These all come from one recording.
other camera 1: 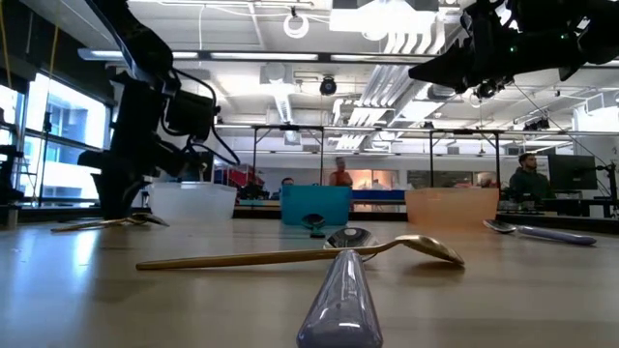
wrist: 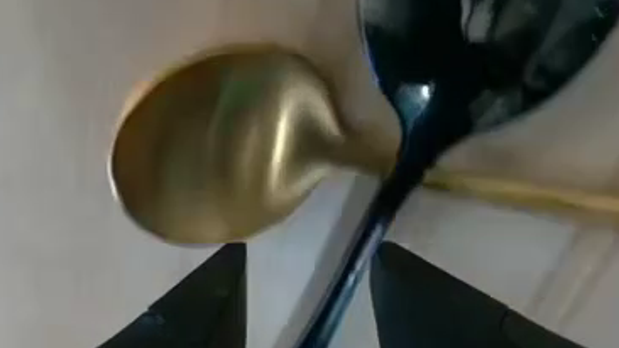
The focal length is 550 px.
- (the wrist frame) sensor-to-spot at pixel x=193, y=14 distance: 8.6 centimetres
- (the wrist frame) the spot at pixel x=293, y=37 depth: 8.8 centimetres
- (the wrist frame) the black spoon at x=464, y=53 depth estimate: 8.2 centimetres
